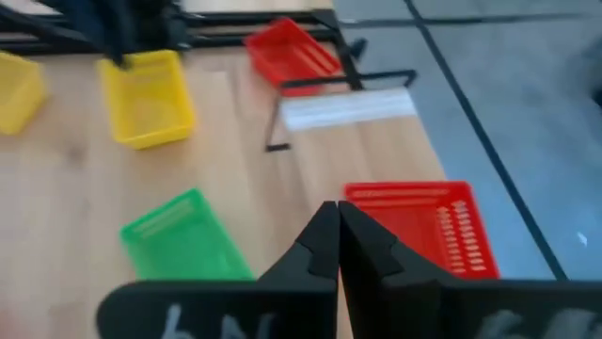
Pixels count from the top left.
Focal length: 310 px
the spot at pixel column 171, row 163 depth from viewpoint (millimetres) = 487
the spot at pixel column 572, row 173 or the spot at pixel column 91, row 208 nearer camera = spot at pixel column 91, row 208
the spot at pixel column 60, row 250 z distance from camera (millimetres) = 406
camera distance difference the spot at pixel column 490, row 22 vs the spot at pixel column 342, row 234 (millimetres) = 2045
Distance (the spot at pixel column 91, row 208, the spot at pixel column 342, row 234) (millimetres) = 470
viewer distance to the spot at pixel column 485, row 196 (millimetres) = 1492
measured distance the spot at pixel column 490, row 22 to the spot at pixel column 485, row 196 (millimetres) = 1411
